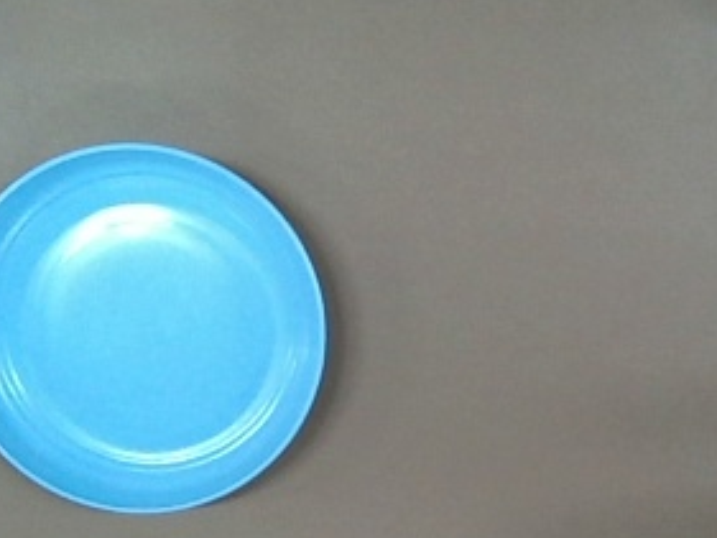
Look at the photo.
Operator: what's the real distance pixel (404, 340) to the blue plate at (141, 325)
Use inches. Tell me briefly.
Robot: Best guess: 5.7 in.
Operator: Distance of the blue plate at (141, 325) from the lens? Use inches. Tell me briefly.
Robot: I'd say 21.8 in.
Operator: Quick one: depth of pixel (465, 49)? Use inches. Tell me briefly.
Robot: 21.3 in from the camera.
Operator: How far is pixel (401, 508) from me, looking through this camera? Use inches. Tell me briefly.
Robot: Maybe 21.9 in.
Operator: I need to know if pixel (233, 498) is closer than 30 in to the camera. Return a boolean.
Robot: True
